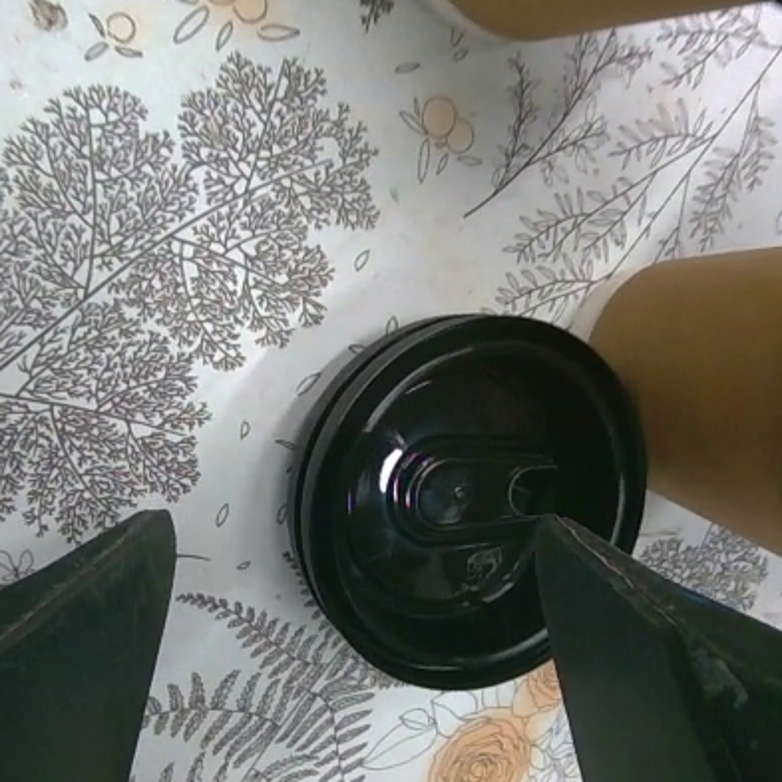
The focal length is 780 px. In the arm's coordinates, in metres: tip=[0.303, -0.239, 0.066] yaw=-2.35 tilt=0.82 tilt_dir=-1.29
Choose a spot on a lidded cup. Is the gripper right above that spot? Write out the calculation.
Lidded cup: at (777, 420)
Where the gripper would land: (286, 493)
Error right in the picture ≈ 0.085 m
Error up in the picture ≈ 0.019 m
Picture right, in the arm's axes = (cos(yaw), sin(yaw)) = (cos(-2.35), sin(-2.35)) = (-0.703, -0.711)
Picture up, in the arm's axes = (-sin(yaw), cos(yaw)) = (0.711, -0.703)
Move = error right · picture right + error up · picture up = 0.085 · (-0.703, -0.711) + 0.019 · (0.711, -0.703) = (-0.046, -0.074) m
Goal = tip + move = (0.303, -0.239) + (-0.046, -0.074) = (0.257, -0.313) m
Distance to move = √((-0.046)² + (-0.074)²) = 0.087 m
Lined up (within 0.02 m)? 0.087 ≥ 0.02, so no
